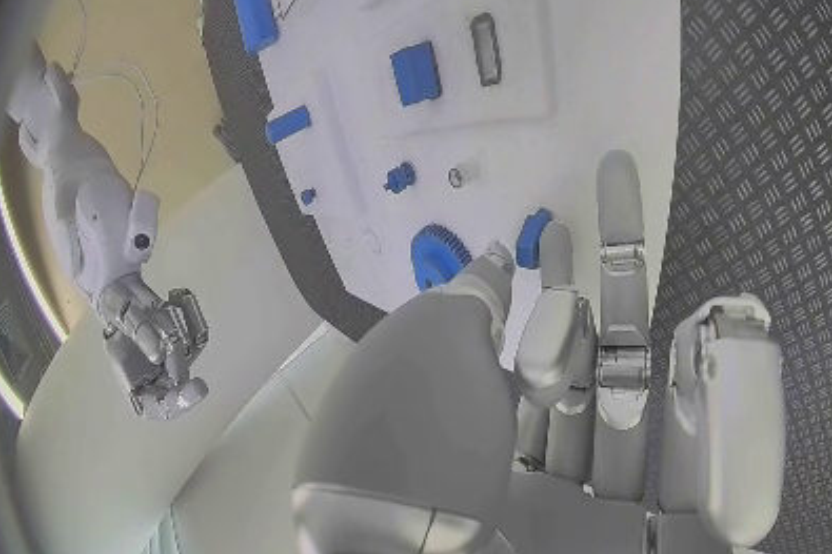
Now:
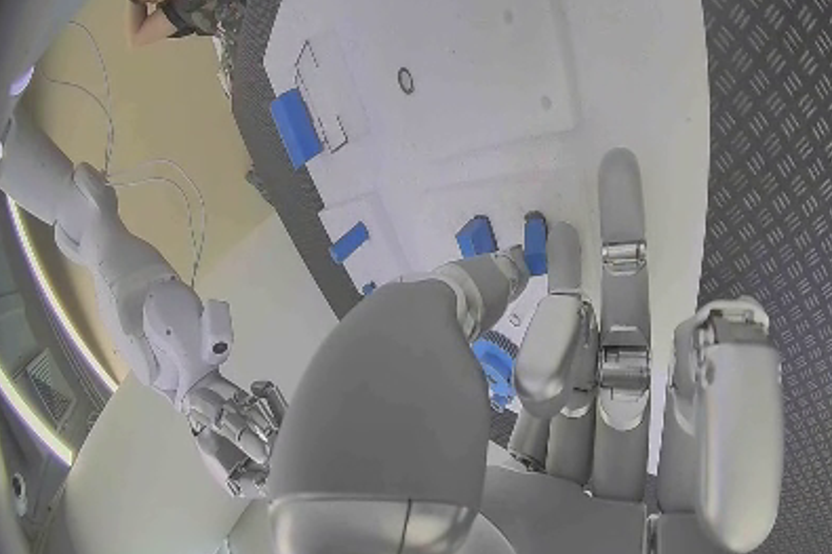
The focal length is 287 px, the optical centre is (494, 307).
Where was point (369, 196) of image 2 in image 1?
[316, 74]
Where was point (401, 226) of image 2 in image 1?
[343, 101]
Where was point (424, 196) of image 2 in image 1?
[367, 50]
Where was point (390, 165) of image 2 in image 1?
[338, 24]
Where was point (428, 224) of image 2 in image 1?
[369, 85]
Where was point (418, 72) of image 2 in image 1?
out of view
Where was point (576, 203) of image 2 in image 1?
[526, 0]
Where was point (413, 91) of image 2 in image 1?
out of view
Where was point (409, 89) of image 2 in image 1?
out of view
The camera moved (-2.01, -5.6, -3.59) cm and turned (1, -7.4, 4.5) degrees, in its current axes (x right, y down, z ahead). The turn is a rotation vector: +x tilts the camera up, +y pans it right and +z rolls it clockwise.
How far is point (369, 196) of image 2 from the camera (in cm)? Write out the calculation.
In image 1: (316, 74)
Lens distortion: too large to triangulate
Depth by eye ≈ 22.0 cm
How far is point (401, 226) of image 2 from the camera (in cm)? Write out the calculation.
In image 1: (343, 101)
Lens distortion: too large to triangulate
Depth by eye ≈ 22.3 cm
